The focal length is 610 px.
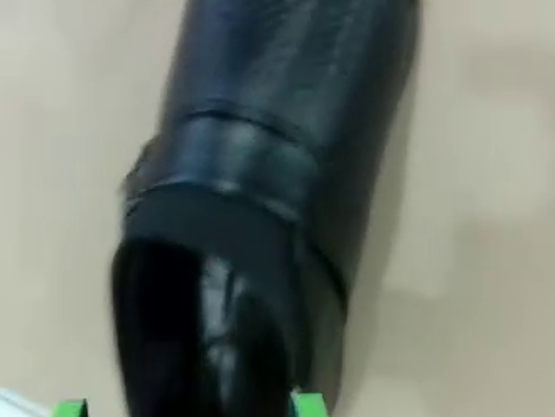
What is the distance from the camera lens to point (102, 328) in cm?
29.5

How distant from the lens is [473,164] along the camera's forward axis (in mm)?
220

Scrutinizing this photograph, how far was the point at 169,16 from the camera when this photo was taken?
25.2 centimetres

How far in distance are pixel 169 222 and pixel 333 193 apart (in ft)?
0.154

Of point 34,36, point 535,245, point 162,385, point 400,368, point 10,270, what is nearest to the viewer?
point 162,385

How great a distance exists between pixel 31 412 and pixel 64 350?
269 mm

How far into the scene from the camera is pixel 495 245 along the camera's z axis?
0.729ft

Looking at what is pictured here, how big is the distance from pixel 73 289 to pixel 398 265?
16.4cm

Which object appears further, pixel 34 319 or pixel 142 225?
pixel 34 319

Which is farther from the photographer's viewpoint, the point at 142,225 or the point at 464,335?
the point at 464,335

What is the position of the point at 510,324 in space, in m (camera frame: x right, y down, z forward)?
(0.092, 0.043, 0.224)

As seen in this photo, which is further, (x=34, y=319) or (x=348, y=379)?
(x=34, y=319)

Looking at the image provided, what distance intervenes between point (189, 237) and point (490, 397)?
151 mm

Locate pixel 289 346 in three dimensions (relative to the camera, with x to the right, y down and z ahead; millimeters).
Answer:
(4, 36, 158)

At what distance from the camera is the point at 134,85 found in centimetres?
26.5

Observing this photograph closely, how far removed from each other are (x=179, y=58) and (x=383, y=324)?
0.132m

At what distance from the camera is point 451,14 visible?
213 millimetres

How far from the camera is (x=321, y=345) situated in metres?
0.170

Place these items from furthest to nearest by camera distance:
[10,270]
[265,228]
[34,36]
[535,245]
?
[10,270], [34,36], [535,245], [265,228]

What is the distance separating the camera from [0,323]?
0.323 metres

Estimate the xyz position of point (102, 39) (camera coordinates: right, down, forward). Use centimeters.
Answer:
(-7.8, -7.9, 26.6)

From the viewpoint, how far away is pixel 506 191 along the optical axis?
0.218 m

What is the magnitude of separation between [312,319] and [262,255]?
2.4 centimetres
